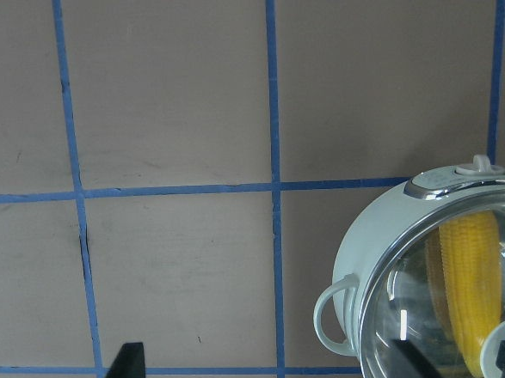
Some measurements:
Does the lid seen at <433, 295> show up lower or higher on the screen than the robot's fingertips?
The lid seen at <433, 295> is higher in the photo.
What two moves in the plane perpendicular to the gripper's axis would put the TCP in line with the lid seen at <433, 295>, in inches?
You'd move 8.3 in right and 2.7 in down.
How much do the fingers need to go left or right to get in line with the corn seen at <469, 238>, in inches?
My estimate is 8.2 in right.
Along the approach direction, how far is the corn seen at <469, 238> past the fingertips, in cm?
21.2 cm more.
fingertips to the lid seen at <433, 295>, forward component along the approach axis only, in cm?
Still 27.3 cm.
